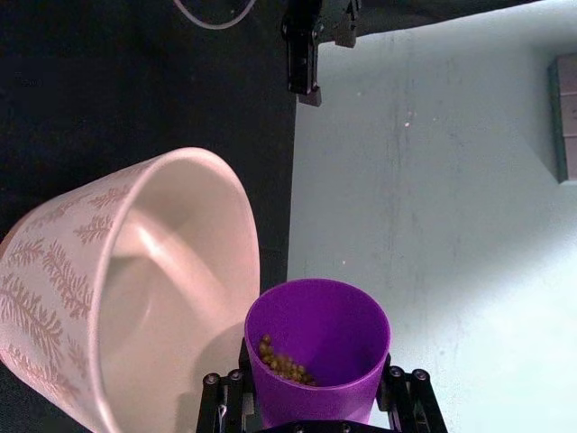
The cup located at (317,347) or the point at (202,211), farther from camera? the point at (202,211)
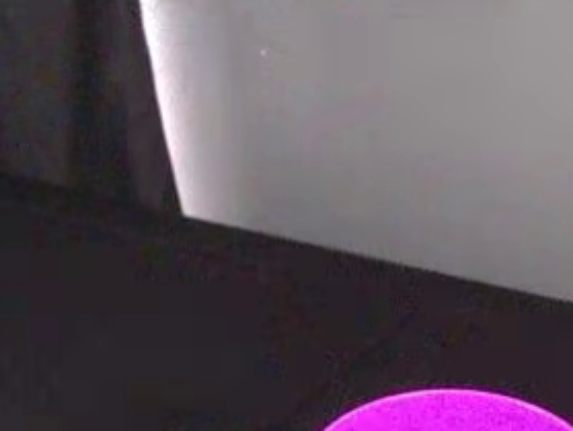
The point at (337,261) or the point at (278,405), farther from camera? the point at (337,261)
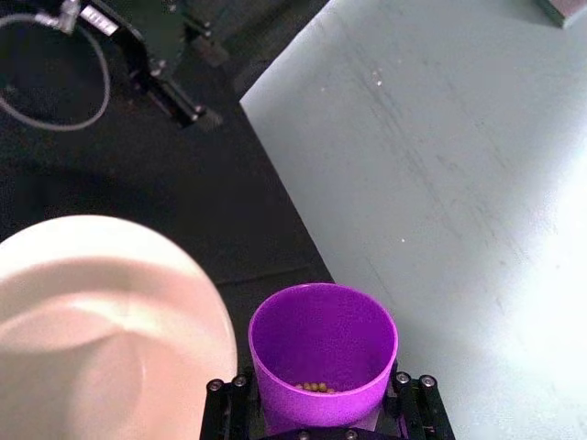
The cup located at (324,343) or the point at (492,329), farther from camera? the point at (492,329)
